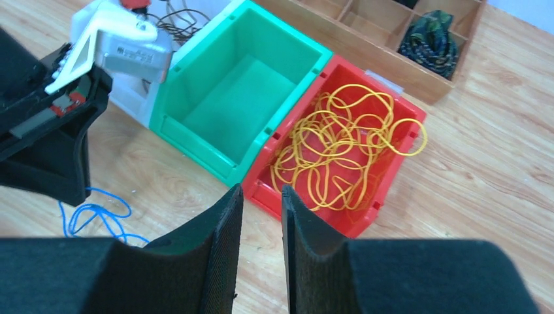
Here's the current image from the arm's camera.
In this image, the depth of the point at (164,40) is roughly 17.9 cm.
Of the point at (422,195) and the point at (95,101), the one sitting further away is the point at (422,195).
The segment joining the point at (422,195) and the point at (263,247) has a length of 20.9 cm.
